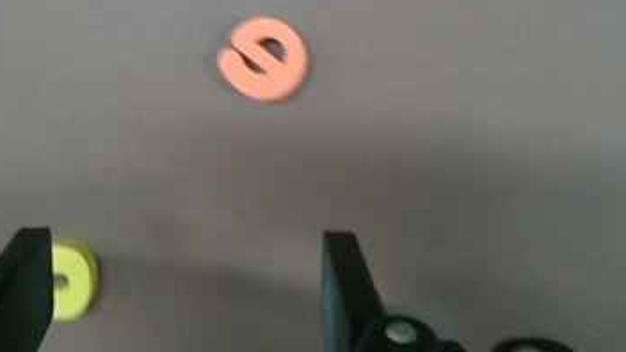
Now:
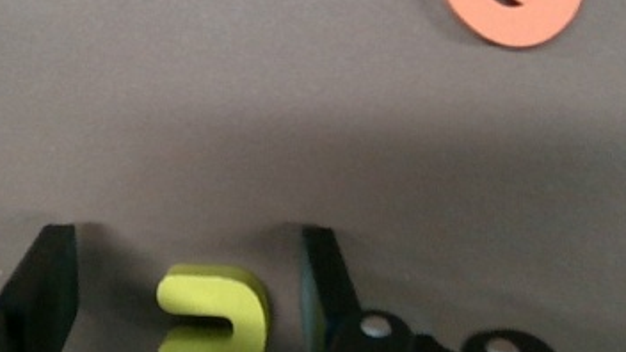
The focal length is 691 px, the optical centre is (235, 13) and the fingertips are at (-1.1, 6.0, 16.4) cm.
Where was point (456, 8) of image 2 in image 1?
[224, 71]
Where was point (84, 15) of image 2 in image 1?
out of view
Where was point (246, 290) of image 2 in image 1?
[77, 256]
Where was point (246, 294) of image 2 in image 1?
[77, 258]
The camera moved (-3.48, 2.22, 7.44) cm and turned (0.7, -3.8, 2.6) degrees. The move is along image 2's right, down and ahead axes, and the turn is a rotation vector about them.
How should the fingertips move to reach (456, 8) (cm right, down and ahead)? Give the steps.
Same point in image 1: (224, 71)
Lens distortion: small
With the camera's turn undone = (224, 71) rotated by (-0.7, 3.8, -2.6) degrees = (273, 79)
Disparity in x = 273 - 456 = -183 px
Pixels from centre = 273 - 235 = 38 px
Depth = (focal length · move right - pixels from centre · move ahead) / disparity = (691 · (-3.48) - 38 · 7.44) / (-183) = (-2404.68 - 282.72) / (-183) = -2687.4 / (-183) = 14.7 cm
Right of the camera = (x - centre x) · depth / focal length = (456 - 235) · 14.7 / 691 = 4.7 cm
Down from the camera = (y - centre y) · depth / focal length = (8 - 13) · 14.7 / 691 = -0.1 cm
Offset = (right, down, depth) - fingertips = (4.7, -0.1, 14.7) - (-1.1, 6.0, 16.4) = (5.8, -6.1, -1.7) cm
If I closed now, would that point be between the fingertips? no
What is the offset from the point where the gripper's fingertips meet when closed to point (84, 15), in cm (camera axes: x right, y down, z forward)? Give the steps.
Same point in image 1: out of view, so can't triangulate
Estimated depth ≈ 16.3 cm
Right of the camera = (x - centre x) · depth / focal length = (84 - 235) · 16.3 / 691 = -3.6 cm
Down from the camera = (y - centre y) · depth / focal length = (15 - 13) · 16.3 / 691 = 0.0 cm
Offset = (right, down, depth) - fingertips = (-3.6, 0.0, 16.3) - (-1.1, 6.0, 16.4) = (-2.5, -6.0, -0.1) cm
If I closed now, would that point be between the fingertips? no
